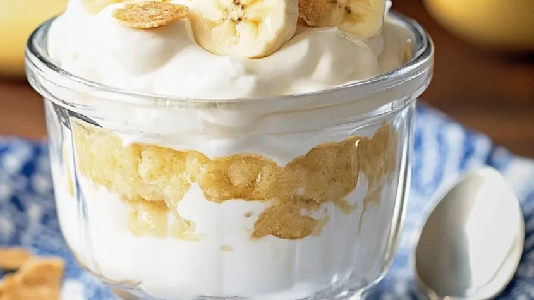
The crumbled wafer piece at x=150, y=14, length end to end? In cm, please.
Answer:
Maybe 2.0 centimeters.
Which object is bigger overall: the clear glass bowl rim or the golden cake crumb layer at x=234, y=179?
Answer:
the clear glass bowl rim
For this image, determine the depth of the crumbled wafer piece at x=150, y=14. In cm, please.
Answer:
I'd estimate 30.2 centimeters.
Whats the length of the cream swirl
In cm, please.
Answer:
Best guess, 9.1 centimeters.
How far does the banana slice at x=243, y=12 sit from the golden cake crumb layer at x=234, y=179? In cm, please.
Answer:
About 4.4 centimeters apart.
